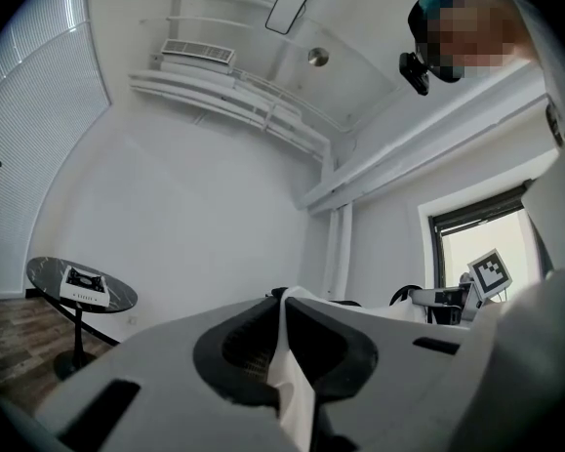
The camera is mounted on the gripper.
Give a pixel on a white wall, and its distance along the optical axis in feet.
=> x=190, y=211, 4 ft
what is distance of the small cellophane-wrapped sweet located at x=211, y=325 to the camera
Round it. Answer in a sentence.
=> I don't see the small cellophane-wrapped sweet anywhere in the frame.
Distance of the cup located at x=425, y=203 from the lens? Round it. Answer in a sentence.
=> I can't spot any cup.
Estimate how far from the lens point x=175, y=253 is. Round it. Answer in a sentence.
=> That's 4 ft.
